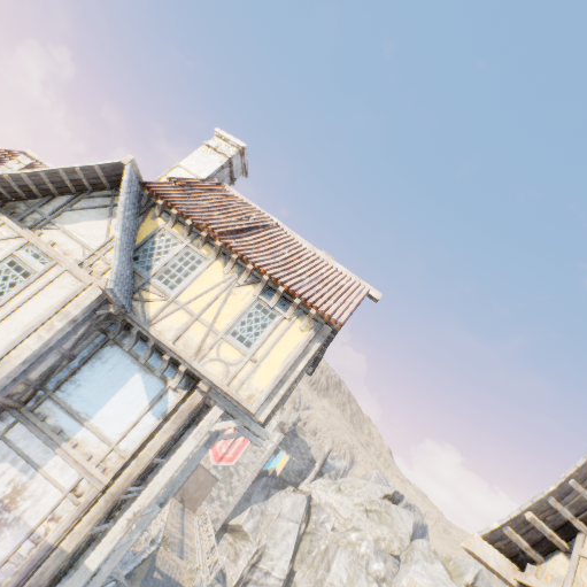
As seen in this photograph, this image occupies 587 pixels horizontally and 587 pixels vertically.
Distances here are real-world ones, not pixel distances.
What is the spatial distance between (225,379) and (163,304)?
2.47m

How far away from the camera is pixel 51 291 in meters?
8.65

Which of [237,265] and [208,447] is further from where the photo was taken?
[208,447]

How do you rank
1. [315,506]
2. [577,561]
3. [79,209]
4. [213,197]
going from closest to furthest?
[577,561]
[79,209]
[213,197]
[315,506]

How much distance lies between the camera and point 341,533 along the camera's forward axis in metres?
37.8

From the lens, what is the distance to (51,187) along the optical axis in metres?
10.0

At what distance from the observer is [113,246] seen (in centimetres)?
956

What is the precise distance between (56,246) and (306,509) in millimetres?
40615

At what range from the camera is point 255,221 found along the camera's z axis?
40.7 feet

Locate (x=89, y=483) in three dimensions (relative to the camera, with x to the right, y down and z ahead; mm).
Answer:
(-4429, 4126, 7937)

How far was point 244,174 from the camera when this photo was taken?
15.3m

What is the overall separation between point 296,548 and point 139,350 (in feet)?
123

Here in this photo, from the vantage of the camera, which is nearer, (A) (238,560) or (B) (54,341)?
(B) (54,341)

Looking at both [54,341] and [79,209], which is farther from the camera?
[79,209]

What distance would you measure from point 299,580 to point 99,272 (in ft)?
126

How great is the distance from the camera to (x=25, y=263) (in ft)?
29.3

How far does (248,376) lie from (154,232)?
4.73 m

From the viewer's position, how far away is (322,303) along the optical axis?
9.71 m

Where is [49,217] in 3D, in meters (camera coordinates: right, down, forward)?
(-6.30, -1.94, 9.89)

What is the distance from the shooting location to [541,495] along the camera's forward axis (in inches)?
187

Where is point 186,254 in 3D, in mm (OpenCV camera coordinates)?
(-2863, -1029, 10080)

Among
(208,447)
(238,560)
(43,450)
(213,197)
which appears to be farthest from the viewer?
(238,560)

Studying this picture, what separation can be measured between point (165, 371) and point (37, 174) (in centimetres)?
591
